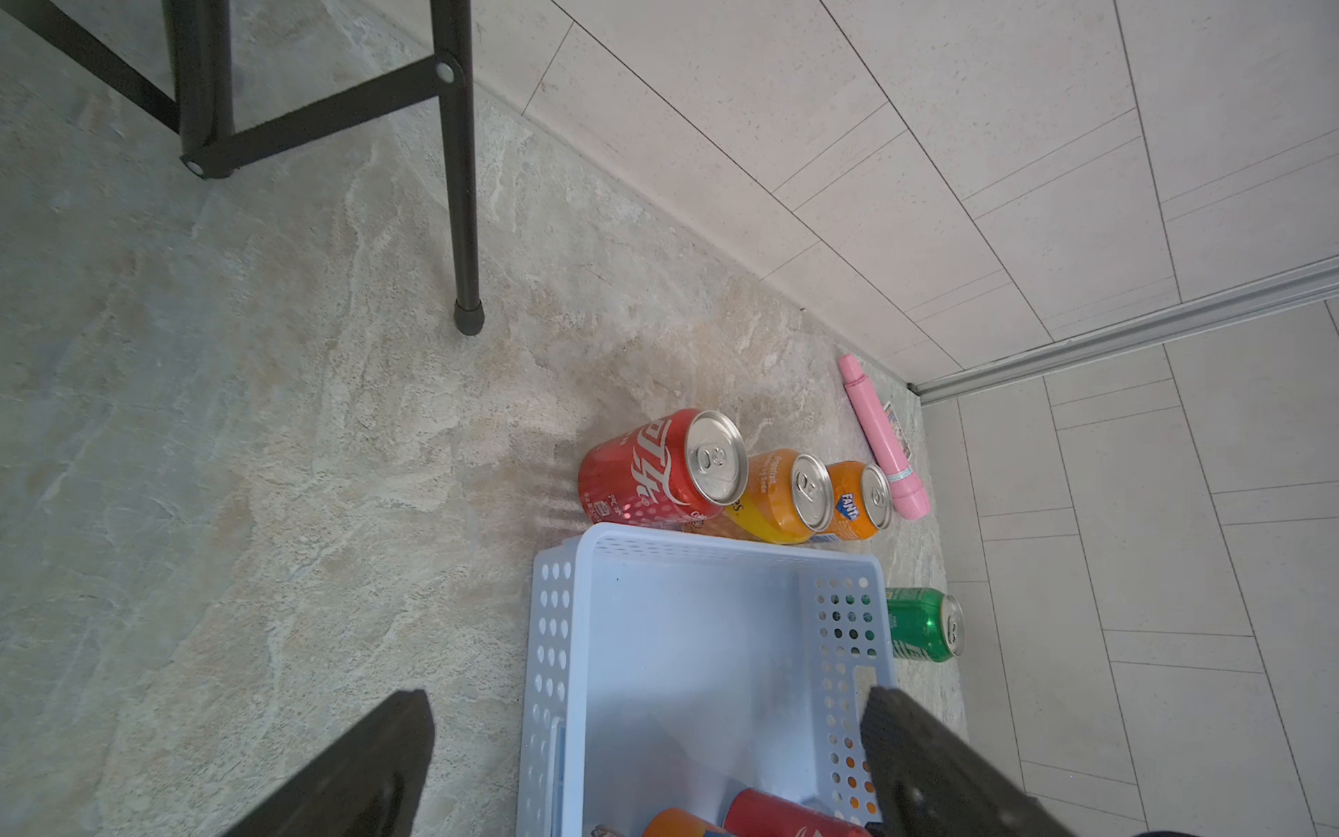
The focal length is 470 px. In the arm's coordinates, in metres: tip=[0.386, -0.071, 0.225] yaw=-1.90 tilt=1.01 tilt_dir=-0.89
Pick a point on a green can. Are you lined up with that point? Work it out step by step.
Green can: pixel (923, 612)
Going straight down, the gripper lands at: (393, 649)
Gap right in the picture ≈ 0.421 m
Gap up in the picture ≈ 0.015 m
Picture right, in the arm's axes = (cos(yaw), sin(yaw)) = (cos(-1.90), sin(-1.90)) = (-0.323, -0.946)
Picture up, in the arm's axes = (-sin(yaw), cos(yaw)) = (0.946, -0.323)
Move = gap right × picture right + gap up × picture up = 0.421 × (-0.323, -0.946) + 0.015 × (0.946, -0.323) = (-0.122, -0.403) m
Target = tip + move = (0.386, -0.071) + (-0.122, -0.403) = (0.264, -0.474) m
Length of the move = √((-0.122)² + (-0.403)²) = 0.421 m
Lined up (within 0.02 m)? 0.421 ≥ 0.02, so no
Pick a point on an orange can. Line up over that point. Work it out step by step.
Orange can: pixel (862, 518)
Going straight down, the gripper lands at: (393, 649)
Gap right in the picture ≈ 0.306 m
Gap up in the picture ≈ 0.082 m
Picture right, in the arm's axes = (cos(yaw), sin(yaw)) = (cos(-1.90), sin(-1.90)) = (-0.323, -0.946)
Picture up, in the arm's axes = (-sin(yaw), cos(yaw)) = (0.946, -0.323)
Move = gap right × picture right + gap up × picture up = 0.306 × (-0.323, -0.946) + 0.082 × (0.946, -0.323) = (-0.021, -0.316) m
Target = tip + move = (0.386, -0.071) + (-0.021, -0.316) = (0.365, -0.387) m
Length of the move = √((-0.021)² + (-0.316)²) = 0.317 m
Lined up to begin with (within 0.02 m)? 0.317 ≥ 0.02, so no
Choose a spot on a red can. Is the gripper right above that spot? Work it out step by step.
Red can: pixel (662, 478)
Going straight down, the gripper lands at: (393, 649)
Gap right in the picture ≈ 0.103 m
Gap up in the picture ≈ 0.084 m
Picture right, in the arm's axes = (cos(yaw), sin(yaw)) = (cos(-1.90), sin(-1.90)) = (-0.323, -0.946)
Picture up, in the arm's axes = (-sin(yaw), cos(yaw)) = (0.946, -0.323)
Move = gap right × picture right + gap up × picture up = 0.103 × (-0.323, -0.946) + 0.084 × (0.946, -0.323) = (0.046, -0.125) m
Target = tip + move = (0.386, -0.071) + (0.046, -0.125) = (0.432, -0.196) m
Length of the move = √(0.046² + (-0.125)²) = 0.133 m
Lined up (within 0.02 m)? 0.133 ≥ 0.02, so no
